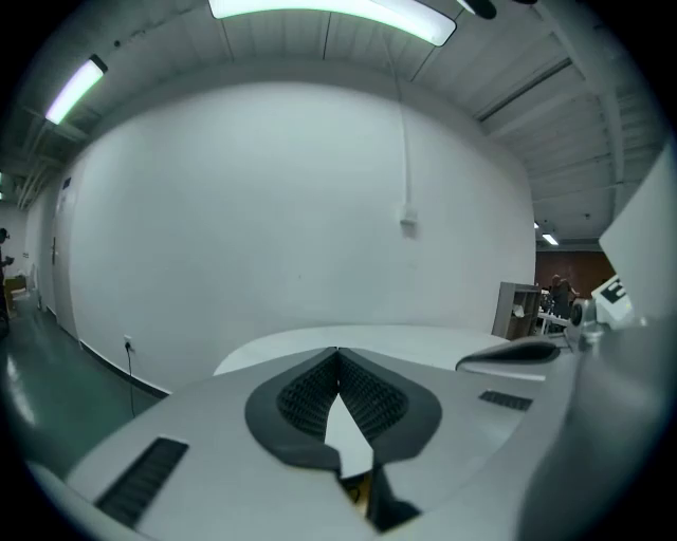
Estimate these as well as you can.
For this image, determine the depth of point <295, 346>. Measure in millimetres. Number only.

507

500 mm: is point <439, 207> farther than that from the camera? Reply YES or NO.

YES

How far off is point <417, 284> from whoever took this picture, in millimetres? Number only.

811

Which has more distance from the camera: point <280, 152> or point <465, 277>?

point <465, 277>

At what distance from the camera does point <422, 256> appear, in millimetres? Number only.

812

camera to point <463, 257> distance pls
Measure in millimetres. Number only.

872

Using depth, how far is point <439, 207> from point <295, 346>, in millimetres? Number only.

1033

